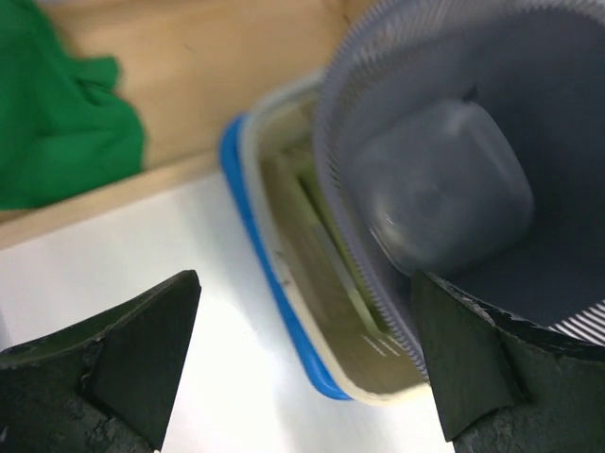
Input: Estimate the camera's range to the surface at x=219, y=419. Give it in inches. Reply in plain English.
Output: In this image, the depth of the surface at x=219, y=419 is roughly 18.4 inches.
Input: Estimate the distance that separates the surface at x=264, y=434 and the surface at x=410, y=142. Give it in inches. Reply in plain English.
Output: Measured point to point, the surface at x=264, y=434 and the surface at x=410, y=142 are 16.5 inches apart.
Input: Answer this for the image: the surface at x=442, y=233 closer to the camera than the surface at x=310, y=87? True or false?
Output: False
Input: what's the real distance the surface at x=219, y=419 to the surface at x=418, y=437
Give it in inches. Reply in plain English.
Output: The 3D distance between the surface at x=219, y=419 and the surface at x=418, y=437 comes to 10.7 inches.
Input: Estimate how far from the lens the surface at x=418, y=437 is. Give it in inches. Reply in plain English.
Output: In camera coordinates, the surface at x=418, y=437 has a depth of 20.0 inches.
